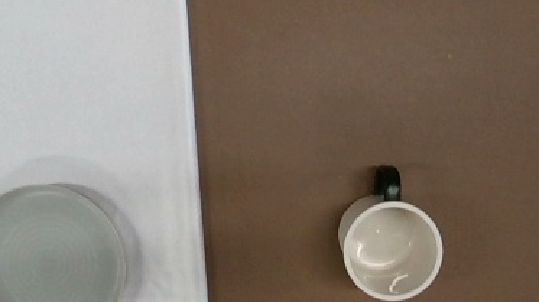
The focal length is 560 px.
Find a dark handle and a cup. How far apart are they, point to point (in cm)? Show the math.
Dark handle: pixel (386, 174), depth: about 58.7 cm
Cup: pixel (389, 239), depth: about 61.5 cm
Difference in the image plane: about 7.4 cm
Depth difference = 61.5 - 58.7 = 2.8 cm
Distance = sqrt(difference in the image plane^2 + depth difference^2) = sqrt(7.4^2 + 2.8^2) = 7.9 cm
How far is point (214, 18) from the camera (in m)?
0.616
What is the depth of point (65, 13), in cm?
62.0
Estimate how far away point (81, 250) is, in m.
0.623
